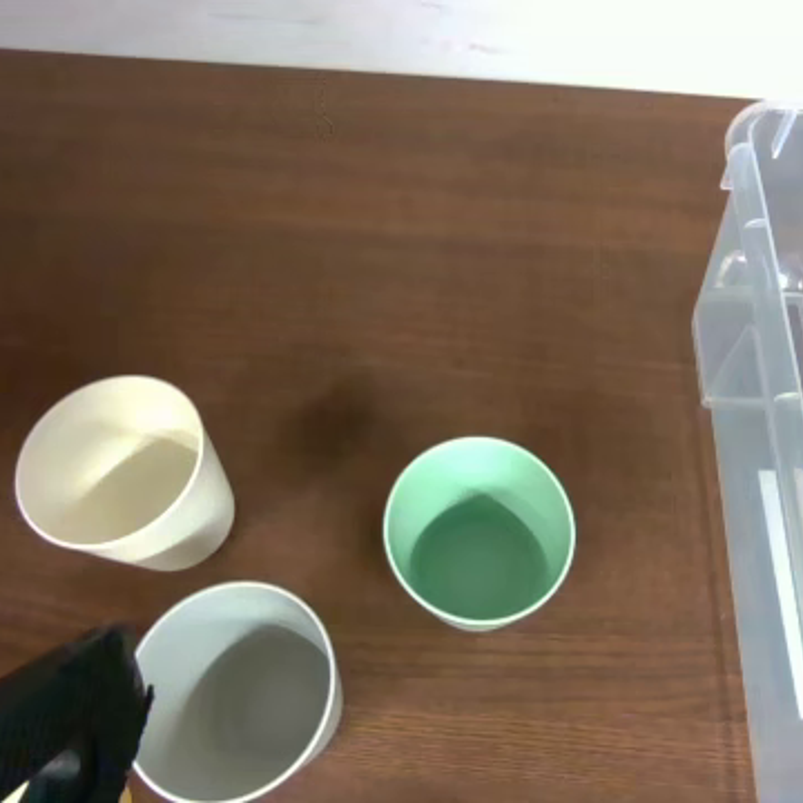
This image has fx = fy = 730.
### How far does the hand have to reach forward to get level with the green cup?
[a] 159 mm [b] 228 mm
b

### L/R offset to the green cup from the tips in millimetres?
left by 6 mm

